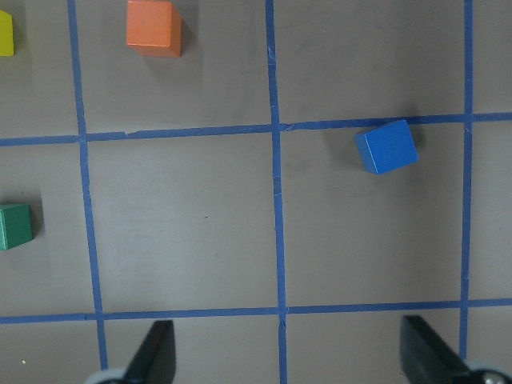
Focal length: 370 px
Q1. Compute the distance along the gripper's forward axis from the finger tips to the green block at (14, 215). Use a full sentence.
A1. The along-axis distance from the fingertips to the green block at (14, 215) works out to 297mm.

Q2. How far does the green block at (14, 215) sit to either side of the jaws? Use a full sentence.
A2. Taken left-right from the claw, the green block at (14, 215) is located 312mm left.

